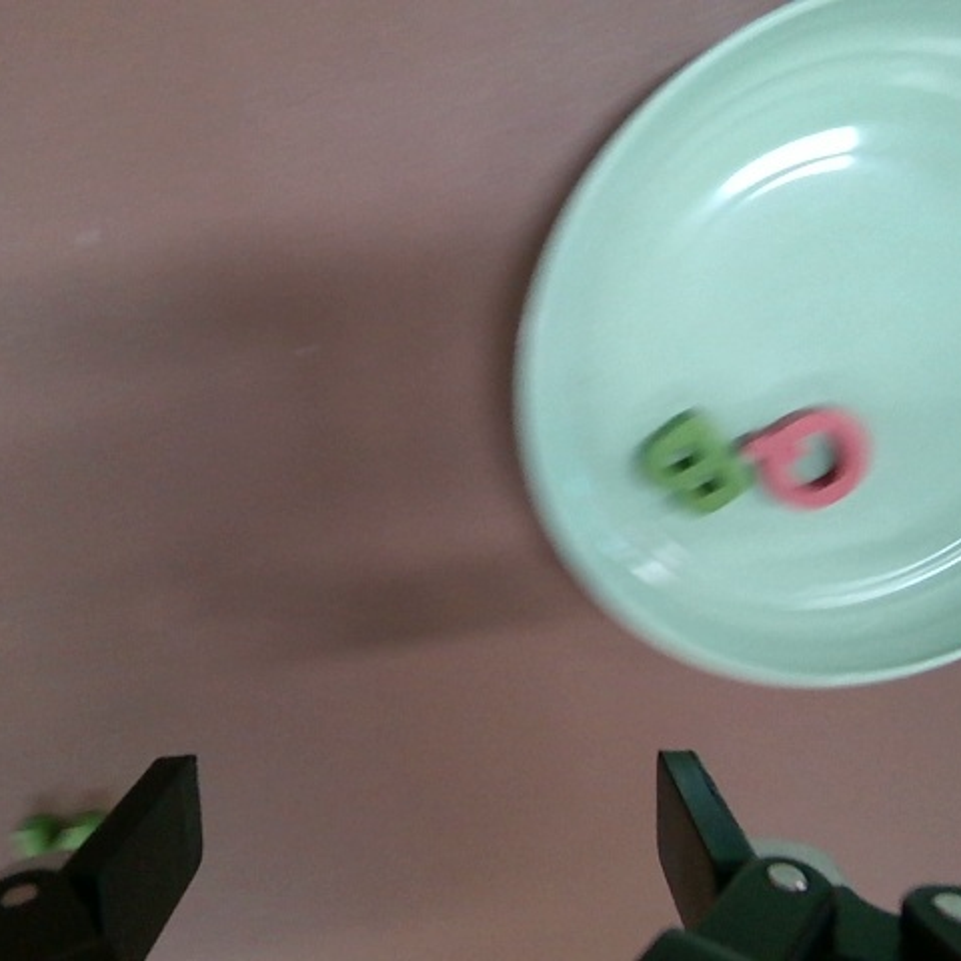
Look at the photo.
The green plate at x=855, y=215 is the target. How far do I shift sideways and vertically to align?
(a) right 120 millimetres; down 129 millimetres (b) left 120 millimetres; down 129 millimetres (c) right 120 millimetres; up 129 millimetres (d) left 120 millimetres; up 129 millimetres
(c)

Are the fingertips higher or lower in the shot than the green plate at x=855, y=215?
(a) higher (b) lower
(b)

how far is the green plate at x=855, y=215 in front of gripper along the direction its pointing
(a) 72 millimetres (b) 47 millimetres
(a)

